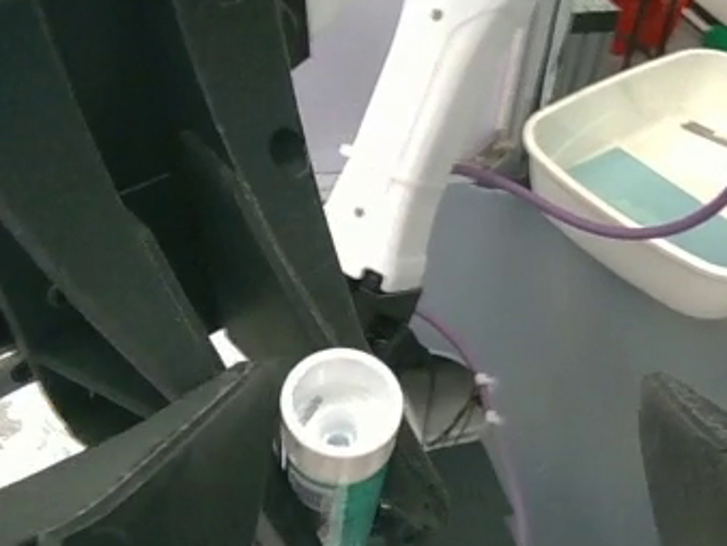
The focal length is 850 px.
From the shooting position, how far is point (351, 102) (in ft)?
2.593

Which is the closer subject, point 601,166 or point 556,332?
point 556,332

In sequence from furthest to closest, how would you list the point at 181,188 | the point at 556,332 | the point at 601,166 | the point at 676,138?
the point at 676,138 → the point at 601,166 → the point at 556,332 → the point at 181,188

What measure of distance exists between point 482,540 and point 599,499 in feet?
0.301

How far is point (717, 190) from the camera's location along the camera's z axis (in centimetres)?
83.9

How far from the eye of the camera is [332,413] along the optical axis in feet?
0.470

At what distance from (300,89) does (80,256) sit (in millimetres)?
635

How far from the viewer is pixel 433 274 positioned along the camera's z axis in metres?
0.741

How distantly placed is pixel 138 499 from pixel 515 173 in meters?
0.777

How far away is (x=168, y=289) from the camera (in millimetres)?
155

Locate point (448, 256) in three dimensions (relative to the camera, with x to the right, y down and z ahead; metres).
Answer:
(0.078, -0.014, 0.760)

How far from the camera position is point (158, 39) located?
0.535ft

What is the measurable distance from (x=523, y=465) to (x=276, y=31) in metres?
0.485

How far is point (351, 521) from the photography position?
15.5 centimetres

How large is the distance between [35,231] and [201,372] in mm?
37

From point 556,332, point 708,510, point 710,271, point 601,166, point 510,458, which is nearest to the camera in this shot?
point 708,510

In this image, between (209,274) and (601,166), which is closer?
(209,274)

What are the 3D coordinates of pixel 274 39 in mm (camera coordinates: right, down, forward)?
(-16, -44, 163)

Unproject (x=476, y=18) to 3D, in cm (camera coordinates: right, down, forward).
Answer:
(6.1, -13.8, 45.3)

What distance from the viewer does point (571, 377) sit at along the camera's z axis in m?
0.658

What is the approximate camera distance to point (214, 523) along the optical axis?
4.71 inches

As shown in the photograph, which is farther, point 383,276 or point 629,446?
point 629,446

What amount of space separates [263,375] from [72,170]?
47mm
